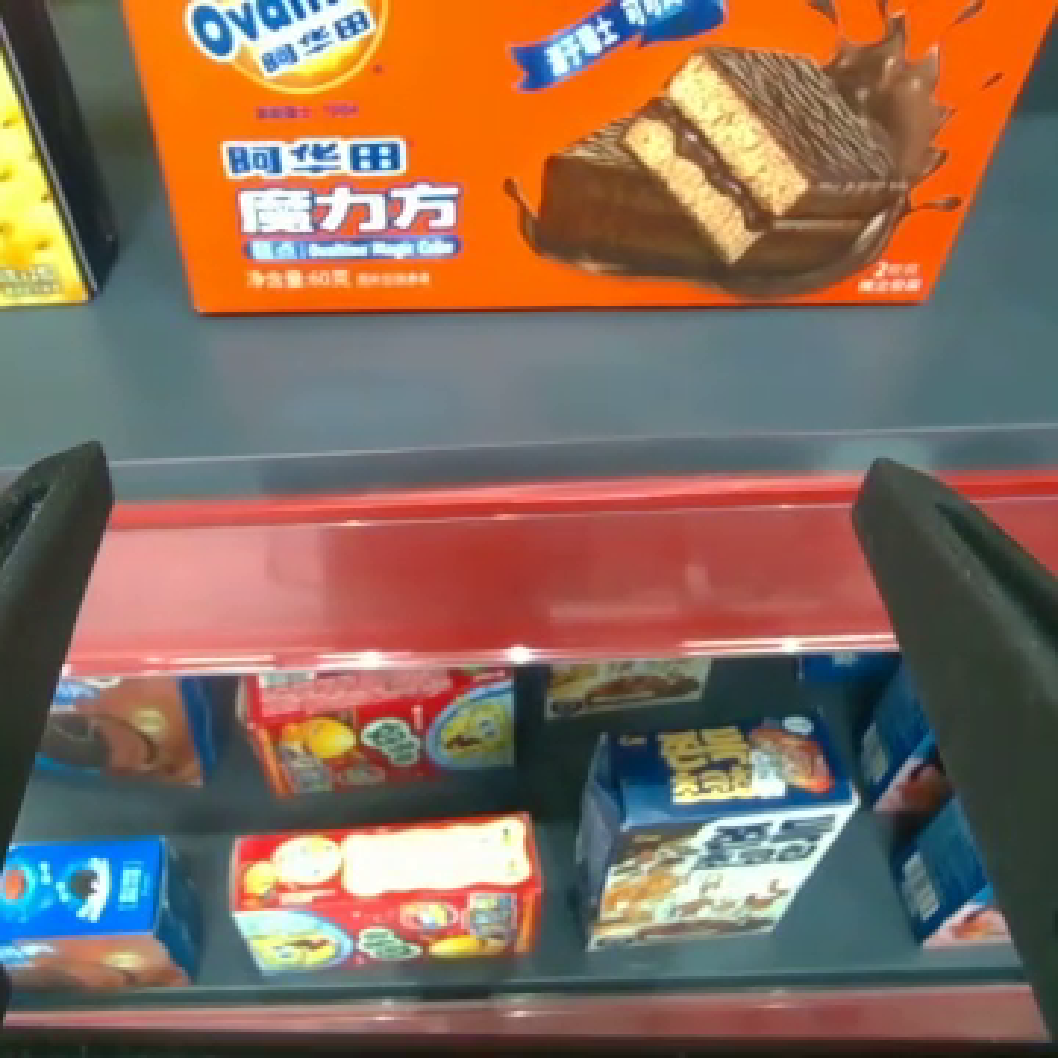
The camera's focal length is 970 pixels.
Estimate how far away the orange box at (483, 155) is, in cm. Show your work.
True size ≈ 17.6 cm
Opposite edges: (163, 155), (988, 155)
Size in pixels = 988 - 163 = 825 px
Depth = focal length * true size / size in pixels = 970 * 17.6 / 825 = 20.7 cm
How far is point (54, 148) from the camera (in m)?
0.211
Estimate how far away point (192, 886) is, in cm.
49.5
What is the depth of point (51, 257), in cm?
23.0
